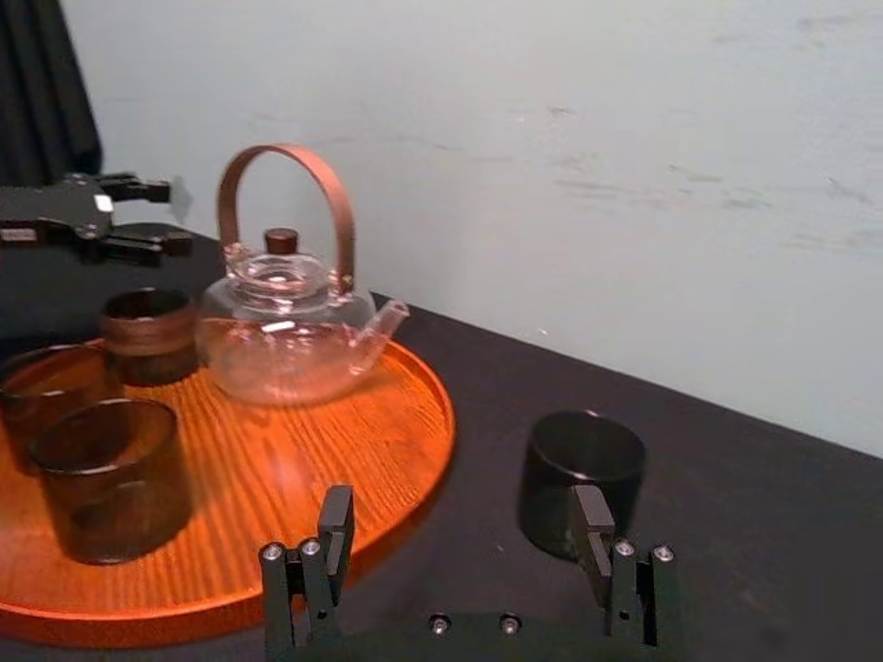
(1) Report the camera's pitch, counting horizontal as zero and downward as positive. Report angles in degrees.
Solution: 24 degrees.
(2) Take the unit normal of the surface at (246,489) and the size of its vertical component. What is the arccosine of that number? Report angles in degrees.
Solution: 1 degree.
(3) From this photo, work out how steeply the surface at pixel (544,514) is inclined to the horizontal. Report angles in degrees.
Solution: 90 degrees.
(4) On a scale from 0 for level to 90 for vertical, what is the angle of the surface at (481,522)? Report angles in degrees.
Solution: 0 degrees.
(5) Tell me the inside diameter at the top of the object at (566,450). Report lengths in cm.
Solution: 6.3 cm.
